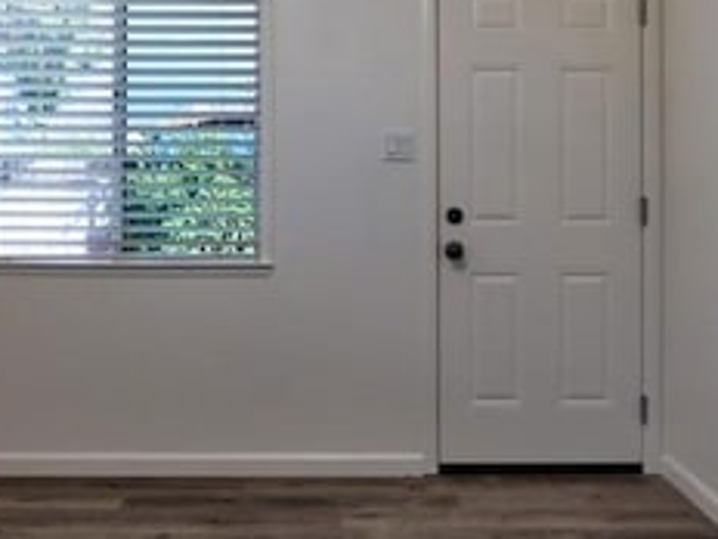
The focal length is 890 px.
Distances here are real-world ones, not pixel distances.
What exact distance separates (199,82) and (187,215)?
1.70 ft

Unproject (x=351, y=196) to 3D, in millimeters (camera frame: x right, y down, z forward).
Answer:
(-43, -288, 3458)

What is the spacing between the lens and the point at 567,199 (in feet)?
11.6

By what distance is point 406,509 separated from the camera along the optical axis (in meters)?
3.19

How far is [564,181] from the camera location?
3.53 metres

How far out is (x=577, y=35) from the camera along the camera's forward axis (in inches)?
138

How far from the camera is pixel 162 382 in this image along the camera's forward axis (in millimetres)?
3456

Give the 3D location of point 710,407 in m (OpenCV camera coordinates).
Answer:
(1.21, 0.47, 3.20)

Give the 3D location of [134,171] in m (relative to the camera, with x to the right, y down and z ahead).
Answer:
(-0.89, -0.38, 3.40)

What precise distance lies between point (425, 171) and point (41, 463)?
188cm

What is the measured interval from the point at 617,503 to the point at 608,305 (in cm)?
76

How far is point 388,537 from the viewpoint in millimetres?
2930

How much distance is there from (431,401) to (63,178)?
1.69 m

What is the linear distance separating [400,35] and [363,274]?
0.94 m

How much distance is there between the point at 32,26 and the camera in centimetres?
334

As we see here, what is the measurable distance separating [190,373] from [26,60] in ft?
4.50

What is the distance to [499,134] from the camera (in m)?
3.50

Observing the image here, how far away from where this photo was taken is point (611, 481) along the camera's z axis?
3.51 metres
